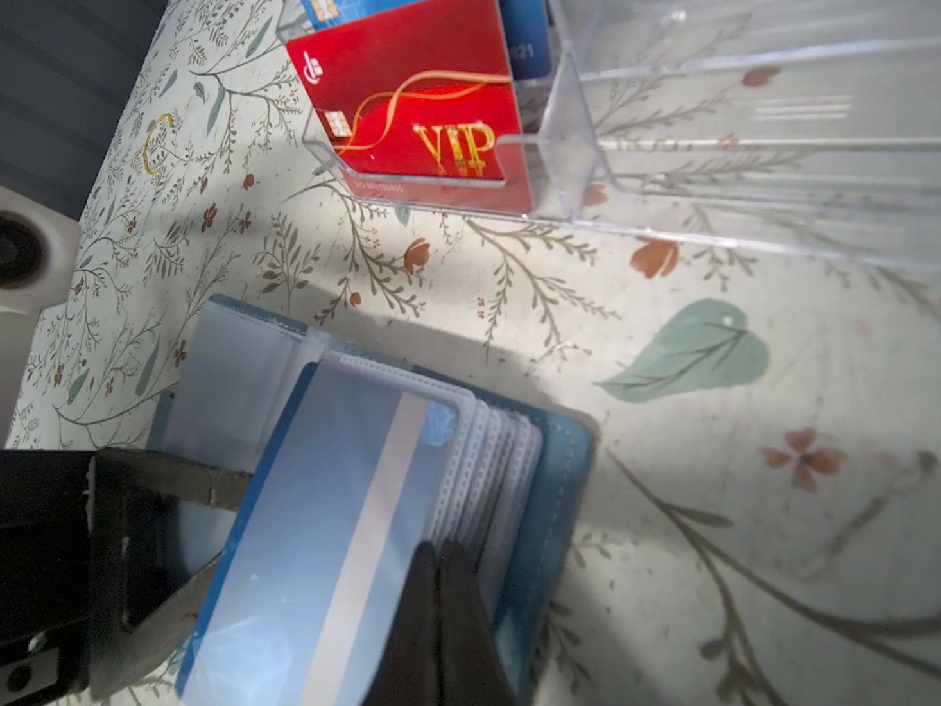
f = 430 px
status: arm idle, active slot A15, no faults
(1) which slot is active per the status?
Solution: slot A15
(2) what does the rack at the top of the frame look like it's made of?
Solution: It looks like clear plastic.
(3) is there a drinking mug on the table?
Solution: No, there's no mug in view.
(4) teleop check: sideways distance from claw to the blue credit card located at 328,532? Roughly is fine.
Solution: Left: 3cm
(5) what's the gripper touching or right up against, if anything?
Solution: a blue card holder with clear sleeves
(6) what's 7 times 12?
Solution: 7 times 12 is 84.
